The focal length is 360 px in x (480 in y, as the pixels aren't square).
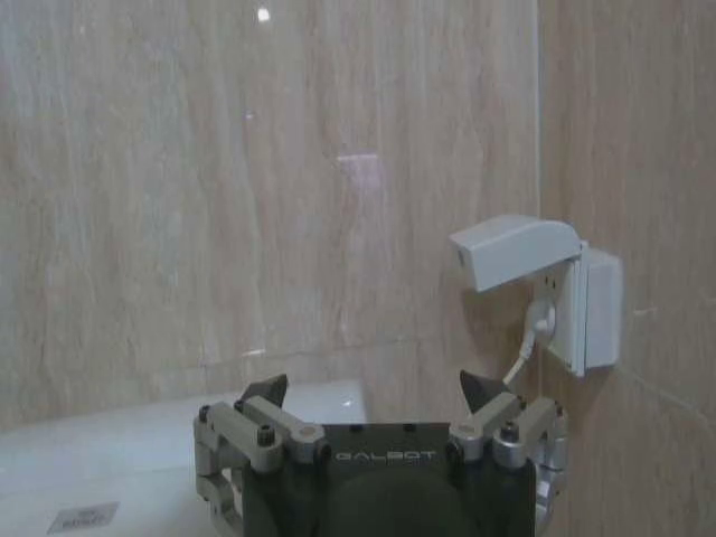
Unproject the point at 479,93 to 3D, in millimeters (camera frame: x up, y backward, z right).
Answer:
(161, -429, 140)

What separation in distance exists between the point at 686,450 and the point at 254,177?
454 mm

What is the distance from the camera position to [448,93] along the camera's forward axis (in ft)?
1.403

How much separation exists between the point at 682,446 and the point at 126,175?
580mm

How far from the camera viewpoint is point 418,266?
17.51 inches

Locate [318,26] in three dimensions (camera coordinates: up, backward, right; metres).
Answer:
(0.212, -0.412, -0.049)

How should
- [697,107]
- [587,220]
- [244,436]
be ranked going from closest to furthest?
[244,436], [697,107], [587,220]

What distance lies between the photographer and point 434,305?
1.474 feet

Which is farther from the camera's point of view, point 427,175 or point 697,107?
point 427,175

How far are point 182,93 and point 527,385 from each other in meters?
0.513

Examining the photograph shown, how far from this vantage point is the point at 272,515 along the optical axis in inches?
4.25

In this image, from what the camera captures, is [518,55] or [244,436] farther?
[518,55]

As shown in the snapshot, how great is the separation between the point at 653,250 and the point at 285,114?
1.234ft

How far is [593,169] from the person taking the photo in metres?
0.358

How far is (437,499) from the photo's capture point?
0.108 metres

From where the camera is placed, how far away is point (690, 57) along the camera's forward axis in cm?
26.2

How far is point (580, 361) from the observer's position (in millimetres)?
357
